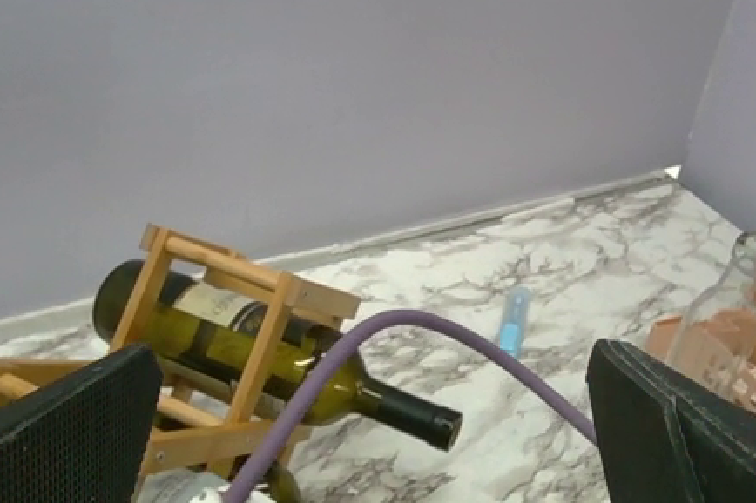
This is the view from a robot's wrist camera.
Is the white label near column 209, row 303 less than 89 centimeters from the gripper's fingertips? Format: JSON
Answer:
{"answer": true}
